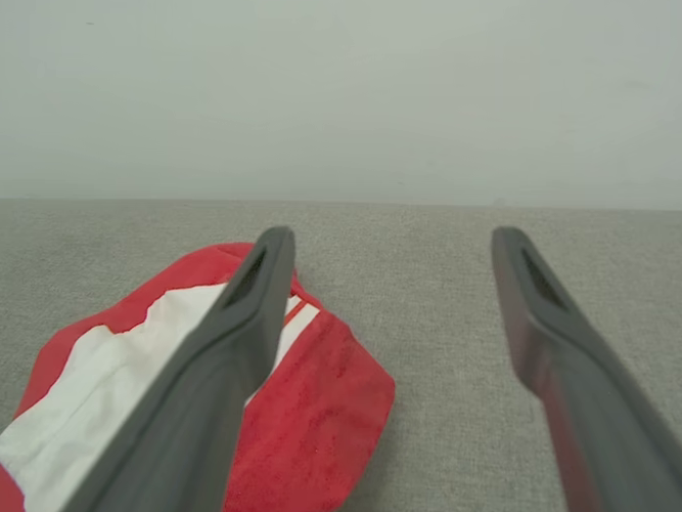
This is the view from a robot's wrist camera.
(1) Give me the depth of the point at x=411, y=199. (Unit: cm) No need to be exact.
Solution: It's roughly 66 centimeters from the lens.
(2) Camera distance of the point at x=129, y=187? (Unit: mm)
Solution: The camera is 749 millimeters from the point at x=129, y=187.
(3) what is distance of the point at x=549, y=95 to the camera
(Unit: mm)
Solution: Close to 546 millimeters.
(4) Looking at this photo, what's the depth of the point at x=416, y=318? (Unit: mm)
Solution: 337 millimeters.
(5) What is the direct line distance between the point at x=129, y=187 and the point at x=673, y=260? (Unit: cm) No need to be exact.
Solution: About 69 centimeters.
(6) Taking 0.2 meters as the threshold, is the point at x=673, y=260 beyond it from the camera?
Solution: yes
